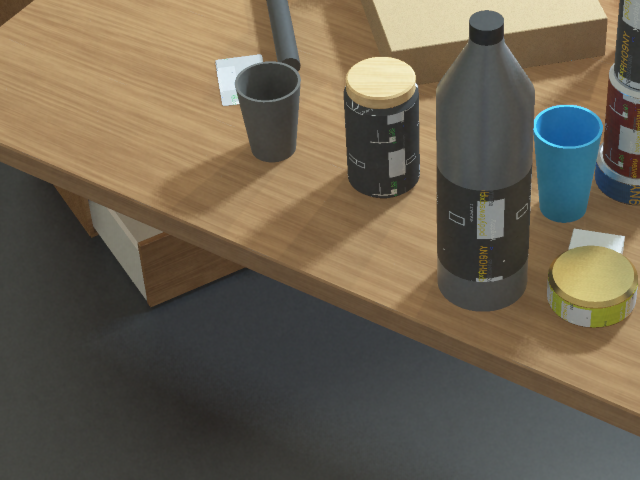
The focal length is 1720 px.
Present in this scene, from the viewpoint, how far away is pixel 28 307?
9.540 ft

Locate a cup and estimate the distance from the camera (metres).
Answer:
[566, 160], 1.678 metres

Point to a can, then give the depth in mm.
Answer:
(592,286), 1626 mm

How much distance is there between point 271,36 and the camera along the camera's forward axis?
78.89 inches

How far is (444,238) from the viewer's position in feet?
5.322

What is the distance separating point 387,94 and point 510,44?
10.47 inches

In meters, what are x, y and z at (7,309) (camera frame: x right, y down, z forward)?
(-0.527, 0.117, 2.907)

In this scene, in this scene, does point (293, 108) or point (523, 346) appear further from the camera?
point (293, 108)

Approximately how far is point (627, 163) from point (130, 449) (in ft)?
3.905

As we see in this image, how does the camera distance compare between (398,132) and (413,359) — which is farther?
(413,359)

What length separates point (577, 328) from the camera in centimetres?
163.6

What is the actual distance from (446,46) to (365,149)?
0.217 m

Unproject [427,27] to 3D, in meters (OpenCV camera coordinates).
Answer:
(0.119, -0.236, 1.912)

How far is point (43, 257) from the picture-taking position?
2997 mm

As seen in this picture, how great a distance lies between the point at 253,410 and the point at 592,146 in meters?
1.159

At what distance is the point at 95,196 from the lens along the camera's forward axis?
72.44 inches

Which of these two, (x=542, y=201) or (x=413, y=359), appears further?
(x=413, y=359)

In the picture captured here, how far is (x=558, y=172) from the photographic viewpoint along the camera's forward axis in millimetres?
1692

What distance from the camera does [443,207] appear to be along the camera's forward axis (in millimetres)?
1598
